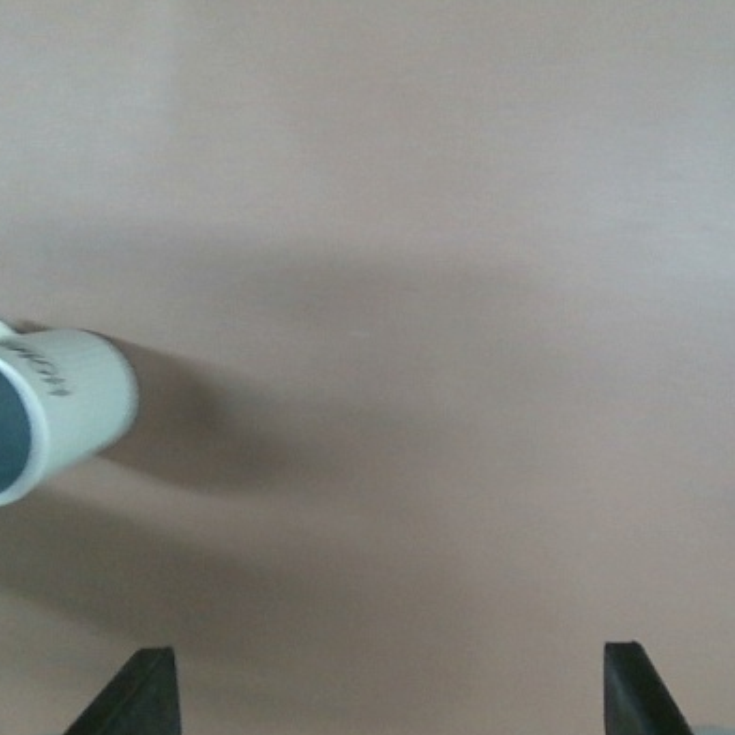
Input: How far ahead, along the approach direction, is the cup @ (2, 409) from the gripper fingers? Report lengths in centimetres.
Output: The cup @ (2, 409): 25 cm.
